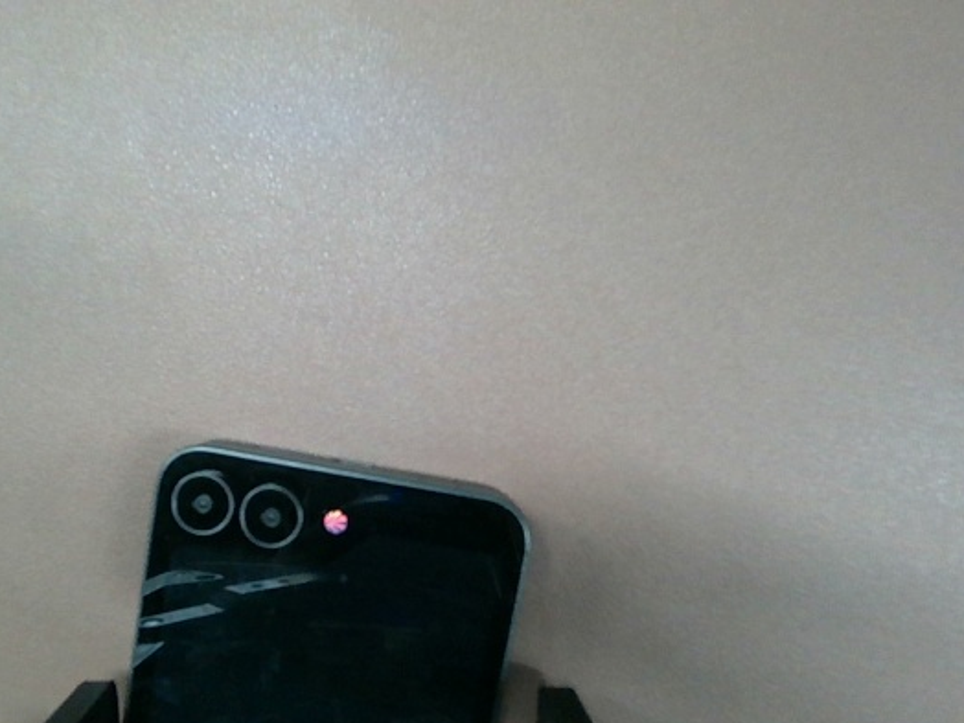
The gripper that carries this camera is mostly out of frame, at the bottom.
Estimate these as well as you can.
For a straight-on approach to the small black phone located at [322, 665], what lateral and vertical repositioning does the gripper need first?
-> 0.1 centimetres to the left, 2.0 centimetres up
